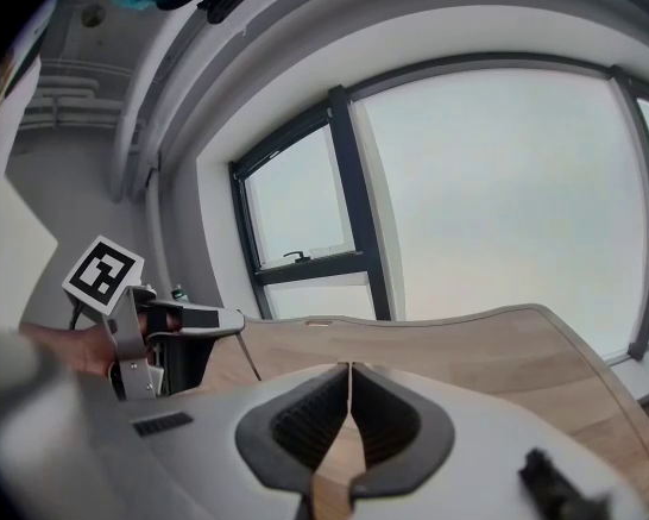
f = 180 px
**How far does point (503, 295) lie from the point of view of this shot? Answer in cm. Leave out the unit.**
56.8

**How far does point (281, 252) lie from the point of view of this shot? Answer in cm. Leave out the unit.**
122.0

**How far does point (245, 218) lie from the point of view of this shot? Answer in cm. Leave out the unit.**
127.7

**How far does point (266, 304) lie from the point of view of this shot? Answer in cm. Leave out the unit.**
133.7

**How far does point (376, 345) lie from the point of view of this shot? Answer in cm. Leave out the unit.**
37.6

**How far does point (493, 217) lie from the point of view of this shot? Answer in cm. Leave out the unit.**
56.1

